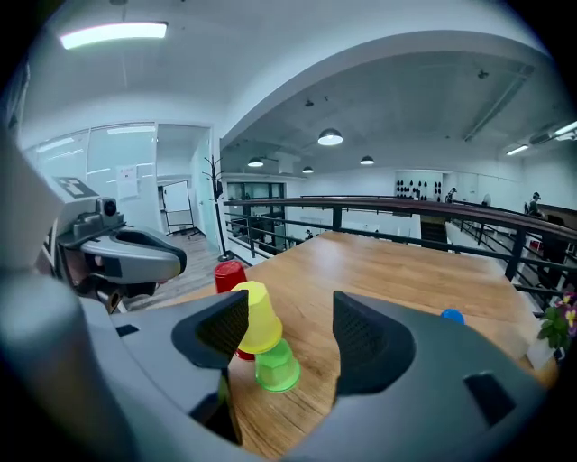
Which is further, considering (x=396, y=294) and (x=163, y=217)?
(x=163, y=217)

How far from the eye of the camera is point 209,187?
2.130 m

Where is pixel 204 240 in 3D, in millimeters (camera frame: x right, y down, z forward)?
(-2248, 347, 3280)

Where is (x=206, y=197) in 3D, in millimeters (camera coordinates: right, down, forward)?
(-1559, -574, 2341)

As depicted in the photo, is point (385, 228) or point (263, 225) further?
point (263, 225)

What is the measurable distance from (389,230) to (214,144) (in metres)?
6.505

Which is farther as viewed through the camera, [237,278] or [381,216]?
[381,216]

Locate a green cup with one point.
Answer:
(274, 365)

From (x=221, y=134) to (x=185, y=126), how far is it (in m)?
0.650

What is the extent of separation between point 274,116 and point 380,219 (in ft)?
18.412

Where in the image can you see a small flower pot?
(561, 329)

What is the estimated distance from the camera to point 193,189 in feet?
13.086

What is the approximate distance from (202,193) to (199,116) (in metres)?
1.487

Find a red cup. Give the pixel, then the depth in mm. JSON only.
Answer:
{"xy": [231, 274], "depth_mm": 189}

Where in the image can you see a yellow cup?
(256, 318)

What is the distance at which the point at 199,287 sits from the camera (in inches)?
58.15

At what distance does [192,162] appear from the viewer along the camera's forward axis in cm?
370.9

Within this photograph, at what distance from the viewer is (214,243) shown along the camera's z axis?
252.5cm

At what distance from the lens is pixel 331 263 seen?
1.614ft

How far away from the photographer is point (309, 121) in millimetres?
3613

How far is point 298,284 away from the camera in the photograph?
0.387 meters
